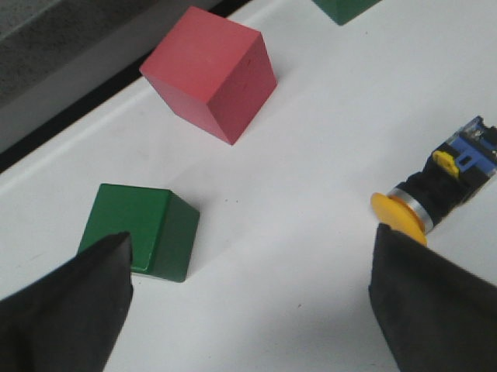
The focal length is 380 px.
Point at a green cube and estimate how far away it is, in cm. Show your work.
Position in the image: (161, 222)
Edges: (89, 216), (193, 241)
Size in pixels = sqrt((193 - 89)^2 + (241 - 216)^2) = 107 px
Real size ≈ 6.7 cm
Distance = focal length * real size / size in pixels = 380 * 6.7 / 107 = 23.8 cm
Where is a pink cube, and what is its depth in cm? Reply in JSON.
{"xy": [210, 69], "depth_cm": 23.7}
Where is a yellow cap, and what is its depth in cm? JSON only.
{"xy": [392, 212], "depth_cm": 20.1}
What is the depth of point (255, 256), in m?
0.246
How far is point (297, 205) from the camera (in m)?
0.252
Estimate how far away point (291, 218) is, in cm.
25.0
